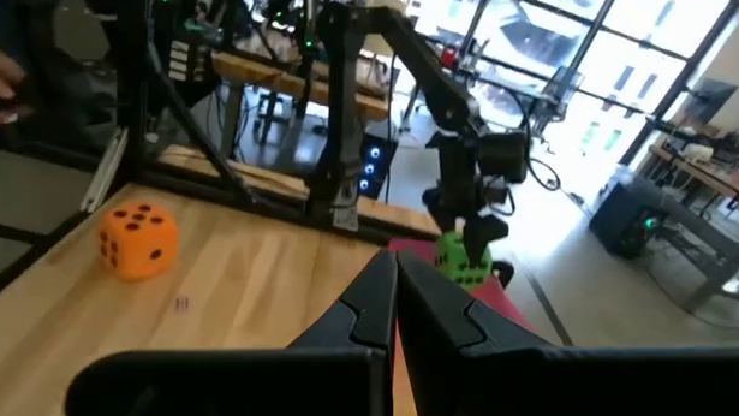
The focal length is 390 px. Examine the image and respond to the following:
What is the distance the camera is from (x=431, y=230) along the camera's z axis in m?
0.920

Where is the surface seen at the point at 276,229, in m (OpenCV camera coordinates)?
(-0.177, 0.040, 0.747)

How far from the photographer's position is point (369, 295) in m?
0.077

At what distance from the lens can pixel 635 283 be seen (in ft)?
9.565

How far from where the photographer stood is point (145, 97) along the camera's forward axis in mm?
650

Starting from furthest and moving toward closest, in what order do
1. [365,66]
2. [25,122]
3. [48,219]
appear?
1. [365,66]
2. [48,219]
3. [25,122]

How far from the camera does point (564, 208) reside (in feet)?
12.474

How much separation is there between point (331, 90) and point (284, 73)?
1.075 metres

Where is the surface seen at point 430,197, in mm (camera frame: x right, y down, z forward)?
(111, -19, 711)

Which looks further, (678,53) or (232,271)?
(678,53)

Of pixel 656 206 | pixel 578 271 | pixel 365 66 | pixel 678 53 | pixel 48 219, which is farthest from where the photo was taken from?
pixel 678 53

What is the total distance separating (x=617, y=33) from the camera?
4.398 meters

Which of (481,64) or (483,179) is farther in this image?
(481,64)

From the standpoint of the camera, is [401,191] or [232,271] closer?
[232,271]

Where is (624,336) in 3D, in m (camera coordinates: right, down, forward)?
(1.501, 0.754, 2.309)

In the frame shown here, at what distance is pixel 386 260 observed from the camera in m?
0.097

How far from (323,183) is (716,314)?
3512 millimetres

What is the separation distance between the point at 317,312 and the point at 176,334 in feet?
0.656

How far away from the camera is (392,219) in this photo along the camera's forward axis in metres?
0.906

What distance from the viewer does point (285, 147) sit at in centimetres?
296.6

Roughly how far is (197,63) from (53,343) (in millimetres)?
1528

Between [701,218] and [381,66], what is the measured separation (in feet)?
8.588

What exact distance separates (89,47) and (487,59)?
4643 millimetres
